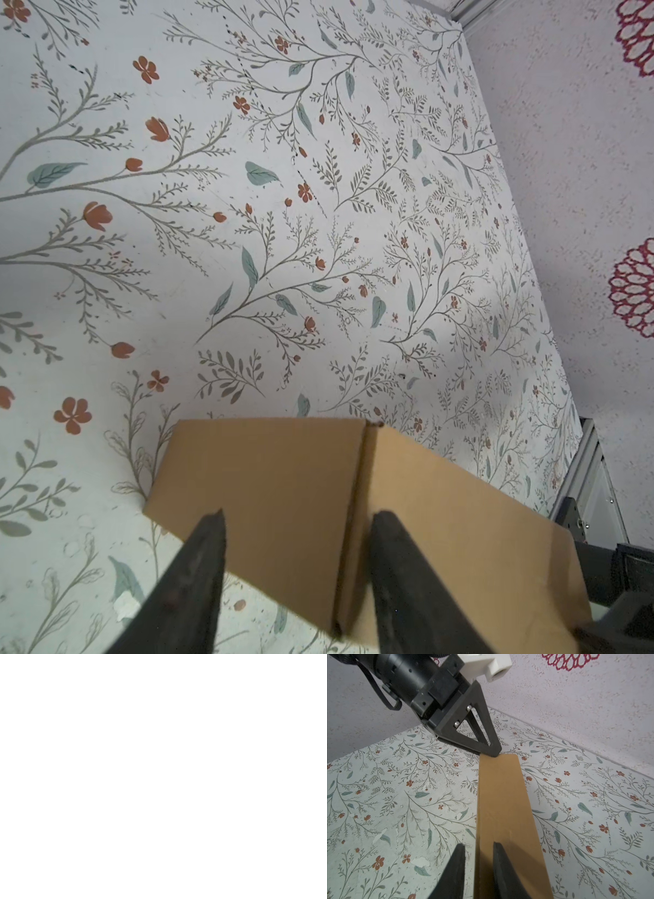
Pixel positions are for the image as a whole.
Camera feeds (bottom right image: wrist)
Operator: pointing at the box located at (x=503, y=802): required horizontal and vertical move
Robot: right by 0.023 meters / up by 0.002 meters
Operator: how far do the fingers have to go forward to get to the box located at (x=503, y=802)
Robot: 0.050 meters
